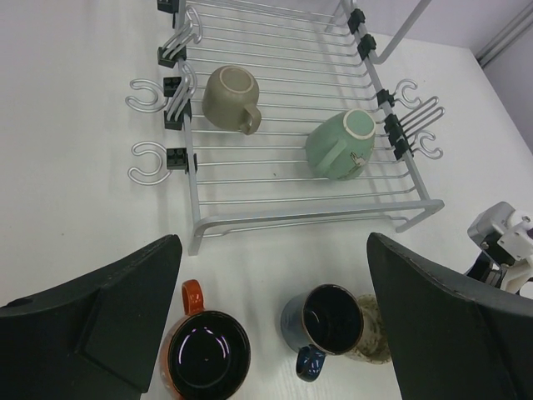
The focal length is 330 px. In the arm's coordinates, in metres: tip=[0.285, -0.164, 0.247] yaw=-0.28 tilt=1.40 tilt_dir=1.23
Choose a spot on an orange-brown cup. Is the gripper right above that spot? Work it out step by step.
Orange-brown cup: at (204, 358)
Spot straight below the gripper: (214, 311)
Error right in the picture ≈ 0.000 m
Error up in the picture ≈ -0.036 m
Picture right, in the arm's axes = (cos(yaw), sin(yaw)) = (cos(-0.28), sin(-0.28)) = (0.961, -0.276)
Picture up, in the arm's axes = (-sin(yaw), cos(yaw)) = (0.276, 0.961)
Move = error right * picture right + error up * picture up = 0.000 * (0.961, -0.276) + (-0.036) * (0.276, 0.961) = (-0.010, -0.035) m
New position = tip + move = (0.285, -0.164) + (-0.010, -0.035) = (0.275, -0.199) m
Length of the move = sqrt((-0.010)^2 + (-0.035)^2) = 0.036 m
Lined up (within 0.02 m)? 0.036 >= 0.02, so no
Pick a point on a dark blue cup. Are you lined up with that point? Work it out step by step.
Dark blue cup: at (322, 318)
Spot straight below the gripper: (214, 311)
Error right in the picture ≈ 0.118 m
Error up in the picture ≈ 0.005 m (as if seen from straight overhead; perspective puts the point's pixel below the landing spot)
Picture right, in the arm's axes = (cos(yaw), sin(yaw)) = (cos(-0.28), sin(-0.28)) = (0.961, -0.276)
Picture up, in the arm's axes = (-sin(yaw), cos(yaw)) = (0.276, 0.961)
Move = error right * picture right + error up * picture up = 0.118 * (0.961, -0.276) + 0.005 * (0.276, 0.961) = (0.115, -0.028) m
New position = tip + move = (0.285, -0.164) + (0.115, -0.028) = (0.400, -0.192) m
Length of the move = sqrt(0.115^2 + (-0.028)^2) = 0.118 m
Lined up (within 0.02 m)? 0.118 >= 0.02, so no
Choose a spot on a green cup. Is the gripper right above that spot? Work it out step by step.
Green cup: at (339, 147)
Spot straight below the gripper: (214, 311)
Error right in the picture ≈ 0.123 m
Error up in the picture ≈ 0.185 m
Picture right, in the arm's axes = (cos(yaw), sin(yaw)) = (cos(-0.28), sin(-0.28)) = (0.961, -0.276)
Picture up, in the arm's axes = (-sin(yaw), cos(yaw)) = (0.276, 0.961)
Move = error right * picture right + error up * picture up = 0.123 * (0.961, -0.276) + 0.185 * (0.276, 0.961) = (0.169, 0.144) m
New position = tip + move = (0.285, -0.164) + (0.169, 0.144) = (0.454, -0.020) m
Length of the move = sqrt(0.169^2 + 0.144^2) = 0.222 m
Lined up (within 0.02 m)? 0.222 >= 0.02, so no
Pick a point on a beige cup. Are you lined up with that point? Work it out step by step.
Beige cup: at (231, 89)
Spot straight below the gripper: (214, 311)
Error right in the picture ≈ -0.010 m (as if seen from straight overhead; perspective puts the point's pixel right of the landing spot)
Error up in the picture ≈ 0.229 m
Picture right, in the arm's axes = (cos(yaw), sin(yaw)) = (cos(-0.28), sin(-0.28)) = (0.961, -0.276)
Picture up, in the arm's axes = (-sin(yaw), cos(yaw)) = (0.276, 0.961)
Move = error right * picture right + error up * picture up = -0.010 * (0.961, -0.276) + 0.229 * (0.276, 0.961) = (0.054, 0.223) m
New position = tip + move = (0.285, -0.164) + (0.054, 0.223) = (0.339, 0.059) m
Length of the move = sqrt(0.054^2 + 0.223^2) = 0.229 m
Lined up (within 0.02 m)? 0.229 >= 0.02, so no
